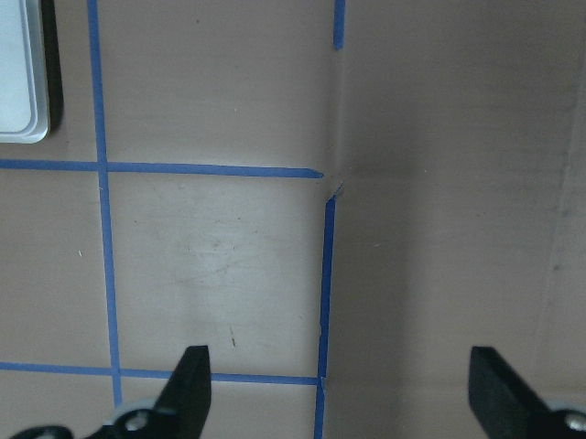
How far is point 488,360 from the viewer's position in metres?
0.124

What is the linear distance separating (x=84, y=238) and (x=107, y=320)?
9.8 centimetres

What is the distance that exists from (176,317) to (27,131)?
24.1cm

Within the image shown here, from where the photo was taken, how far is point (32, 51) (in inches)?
15.45

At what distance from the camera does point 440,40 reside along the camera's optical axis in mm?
410

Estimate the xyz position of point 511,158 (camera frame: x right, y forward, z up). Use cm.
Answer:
(21.4, 43.5, 6.1)

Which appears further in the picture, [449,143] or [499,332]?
[499,332]

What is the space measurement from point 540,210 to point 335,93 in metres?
0.246

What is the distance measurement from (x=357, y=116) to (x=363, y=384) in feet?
0.994

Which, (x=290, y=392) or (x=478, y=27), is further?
(x=290, y=392)

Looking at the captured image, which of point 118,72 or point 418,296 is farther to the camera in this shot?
point 418,296

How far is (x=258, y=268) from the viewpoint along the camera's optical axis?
0.466m

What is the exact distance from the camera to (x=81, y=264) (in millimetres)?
469

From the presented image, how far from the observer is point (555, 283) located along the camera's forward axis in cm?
46.6

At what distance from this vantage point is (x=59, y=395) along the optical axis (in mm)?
509

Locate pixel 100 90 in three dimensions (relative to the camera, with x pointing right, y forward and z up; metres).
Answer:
(-0.199, 0.425, 0.128)

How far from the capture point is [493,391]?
117 millimetres

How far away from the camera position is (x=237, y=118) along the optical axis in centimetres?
43.0

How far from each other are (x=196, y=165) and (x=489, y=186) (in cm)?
30.3

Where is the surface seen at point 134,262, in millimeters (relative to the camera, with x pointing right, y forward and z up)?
(-182, 468, -48)

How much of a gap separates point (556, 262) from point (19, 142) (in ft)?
1.852
